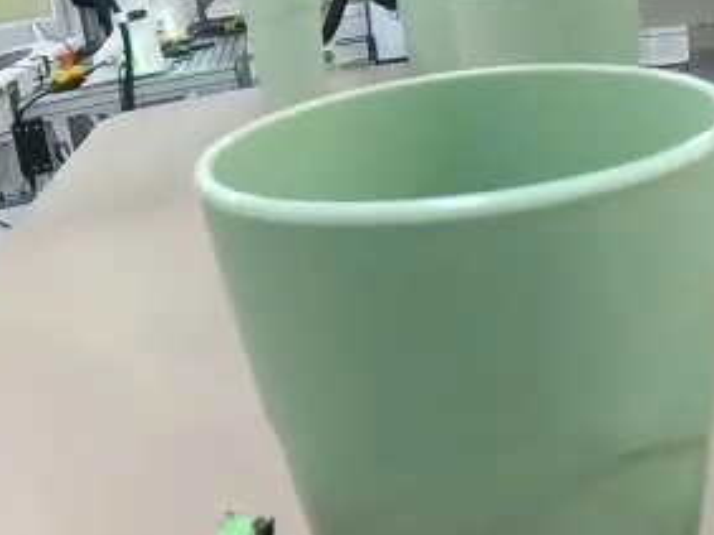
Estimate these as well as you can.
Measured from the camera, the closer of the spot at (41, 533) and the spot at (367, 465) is the spot at (367, 465).
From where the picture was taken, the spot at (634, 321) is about 123 mm away.
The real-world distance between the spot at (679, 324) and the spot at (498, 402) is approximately 31 mm.
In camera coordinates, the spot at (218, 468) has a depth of 365 mm.
